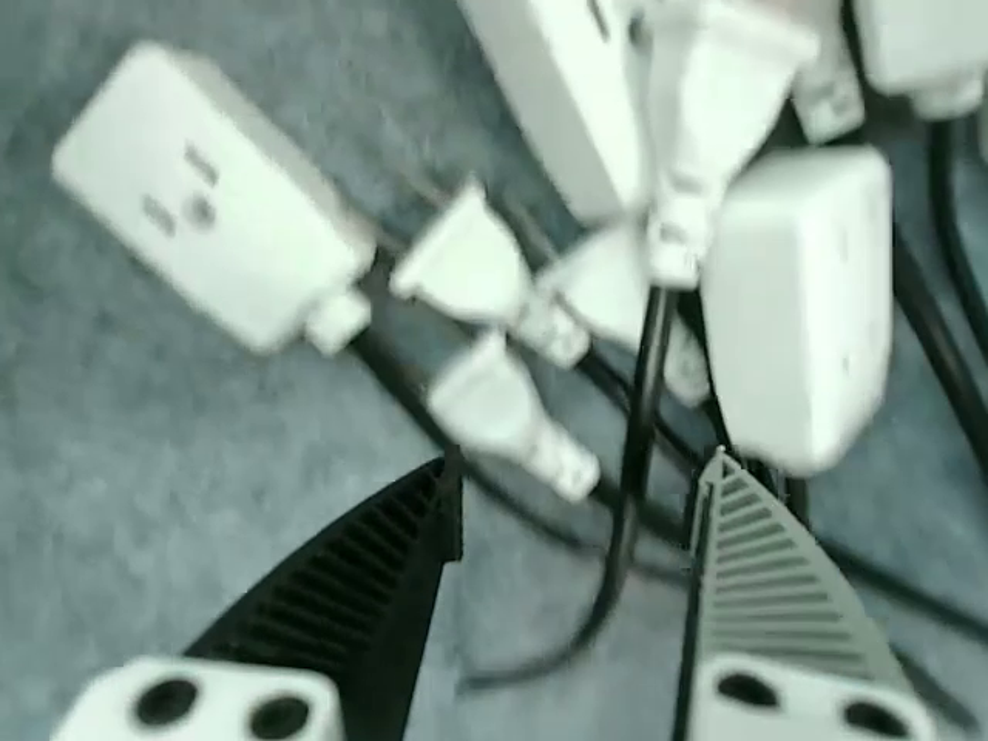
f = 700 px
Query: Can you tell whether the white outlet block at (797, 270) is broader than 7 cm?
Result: nope
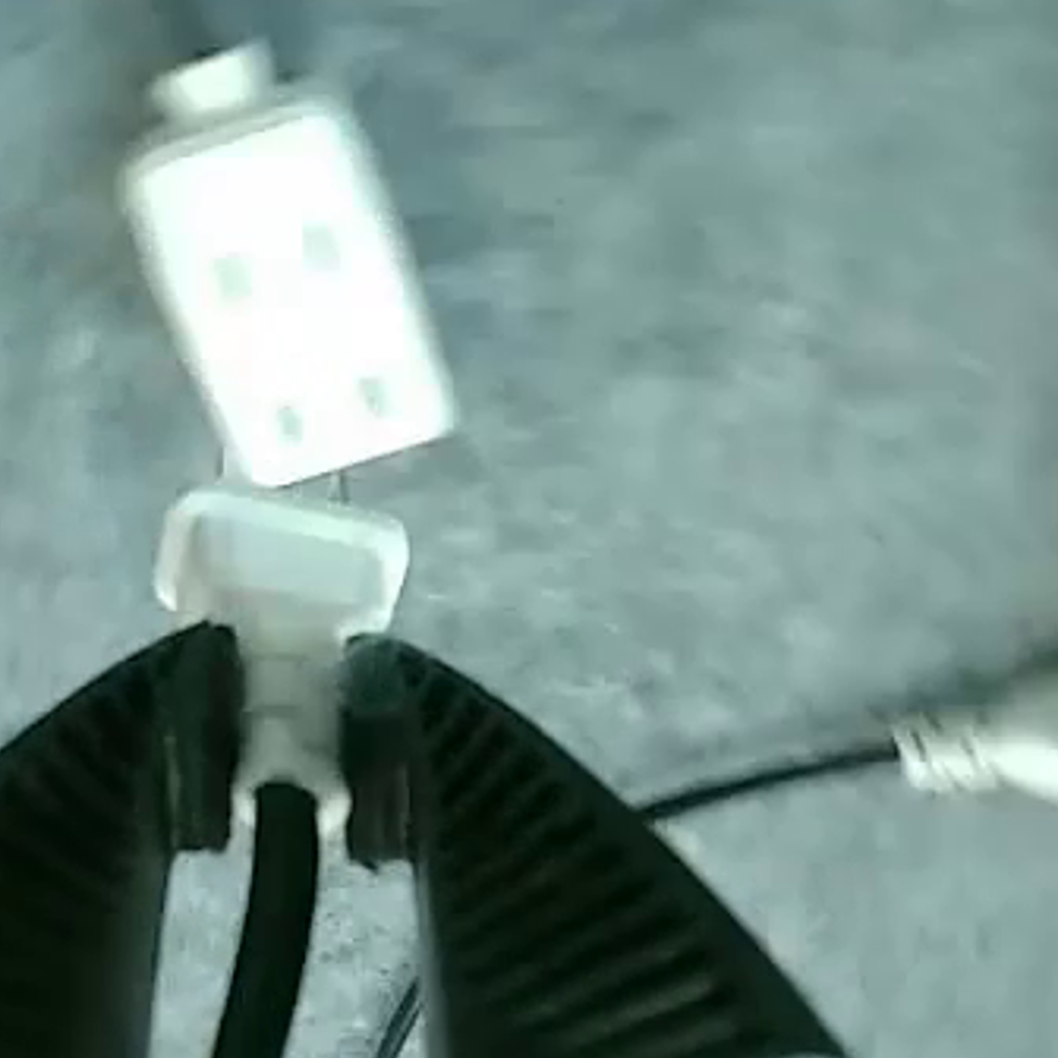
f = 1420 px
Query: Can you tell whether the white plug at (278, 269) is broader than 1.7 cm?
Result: yep
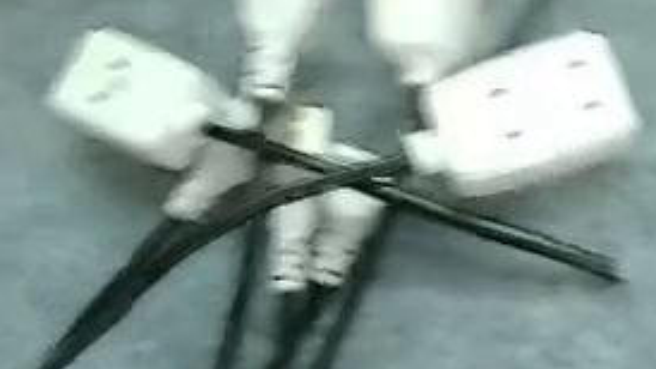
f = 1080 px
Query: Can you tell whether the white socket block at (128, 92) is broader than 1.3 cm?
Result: yep
